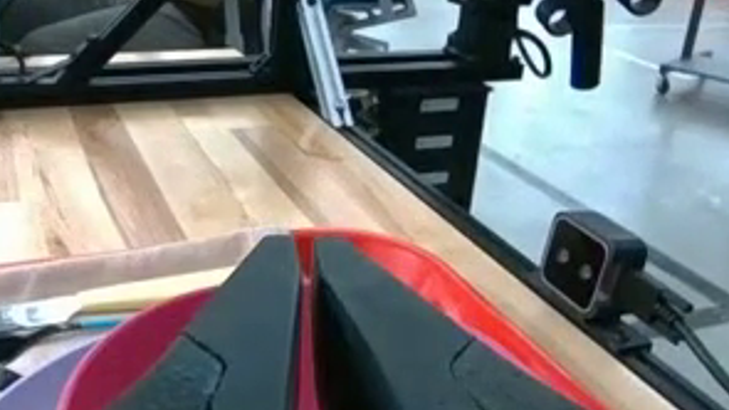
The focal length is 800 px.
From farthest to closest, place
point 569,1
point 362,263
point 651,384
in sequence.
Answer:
point 569,1 → point 651,384 → point 362,263

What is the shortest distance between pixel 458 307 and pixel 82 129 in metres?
0.393

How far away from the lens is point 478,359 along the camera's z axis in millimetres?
75

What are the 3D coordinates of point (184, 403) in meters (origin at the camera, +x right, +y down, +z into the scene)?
(-0.014, 0.016, 0.063)

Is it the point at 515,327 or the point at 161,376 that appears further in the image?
the point at 515,327

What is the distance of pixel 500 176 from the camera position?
2.699 metres

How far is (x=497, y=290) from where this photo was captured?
1.637 ft

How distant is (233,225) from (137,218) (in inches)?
2.62

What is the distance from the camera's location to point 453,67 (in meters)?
0.882

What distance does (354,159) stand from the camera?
0.678 meters

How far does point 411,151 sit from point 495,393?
83.1 centimetres

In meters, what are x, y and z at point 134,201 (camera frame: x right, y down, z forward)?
(-0.166, -0.002, 0.561)

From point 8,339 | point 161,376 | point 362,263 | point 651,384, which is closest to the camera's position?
point 161,376

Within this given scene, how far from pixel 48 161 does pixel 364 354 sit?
59.1cm

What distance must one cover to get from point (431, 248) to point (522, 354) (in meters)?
0.136

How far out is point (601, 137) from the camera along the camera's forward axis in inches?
122.87

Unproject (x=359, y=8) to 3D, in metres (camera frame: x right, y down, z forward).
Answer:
(-0.028, -0.851, 3.447)

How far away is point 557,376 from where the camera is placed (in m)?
0.407

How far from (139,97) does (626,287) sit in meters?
0.494

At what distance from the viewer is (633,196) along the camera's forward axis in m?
2.649

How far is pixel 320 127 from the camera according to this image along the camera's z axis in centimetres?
74.2

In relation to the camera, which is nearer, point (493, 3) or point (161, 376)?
point (161, 376)

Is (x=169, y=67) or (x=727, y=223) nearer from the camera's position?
(x=169, y=67)
